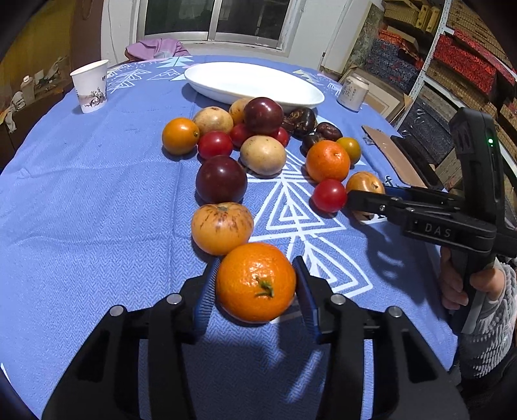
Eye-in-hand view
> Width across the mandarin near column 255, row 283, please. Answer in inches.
1.6 in
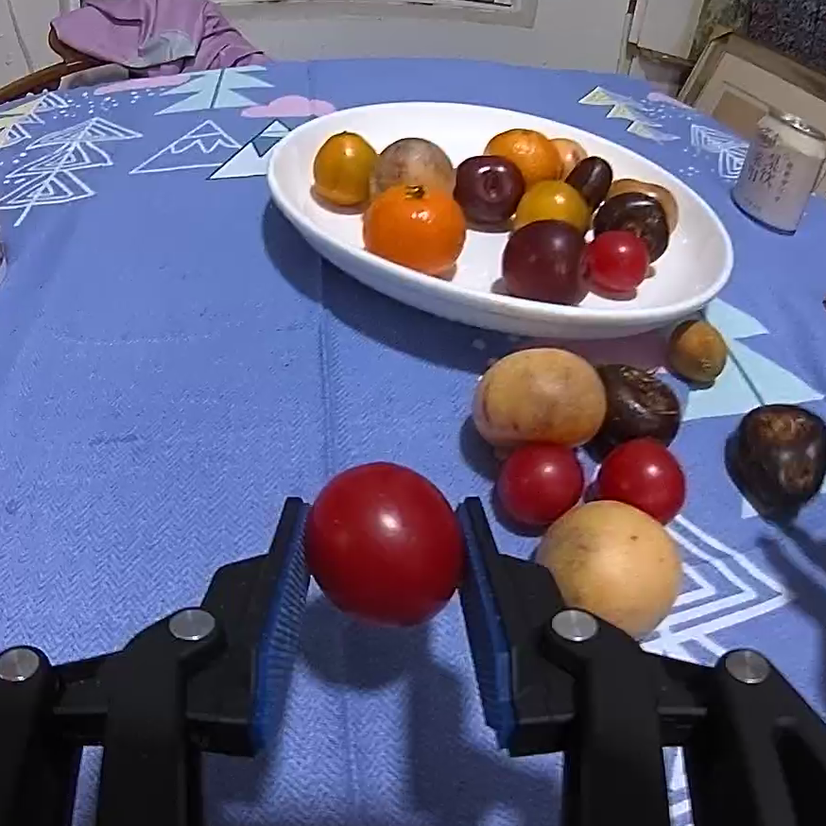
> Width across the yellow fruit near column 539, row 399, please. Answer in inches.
1.2 in
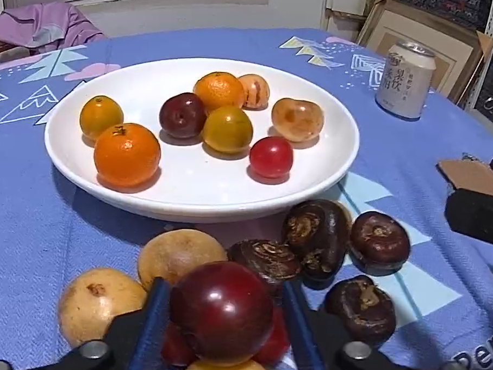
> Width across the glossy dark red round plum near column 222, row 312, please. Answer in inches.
1.5 in
